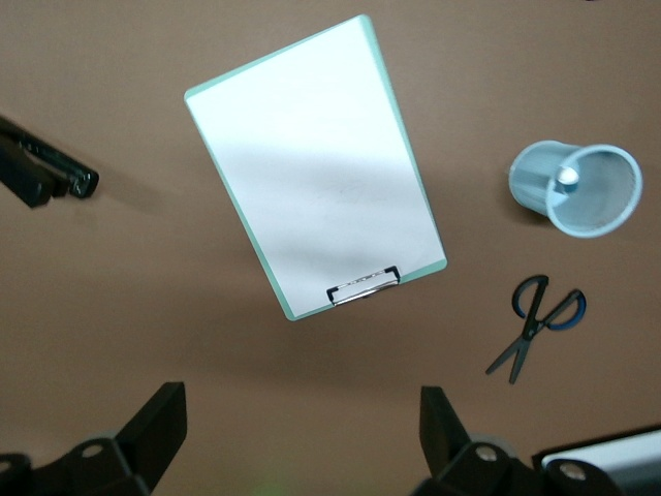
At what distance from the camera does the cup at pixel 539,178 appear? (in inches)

About 15.9 in

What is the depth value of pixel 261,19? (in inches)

About 16.8 in

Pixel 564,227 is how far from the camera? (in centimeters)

About 39.7 cm

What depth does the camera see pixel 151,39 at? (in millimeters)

About 435 mm

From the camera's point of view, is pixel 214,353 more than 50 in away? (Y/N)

N

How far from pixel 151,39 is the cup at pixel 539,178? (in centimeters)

About 44.0 cm

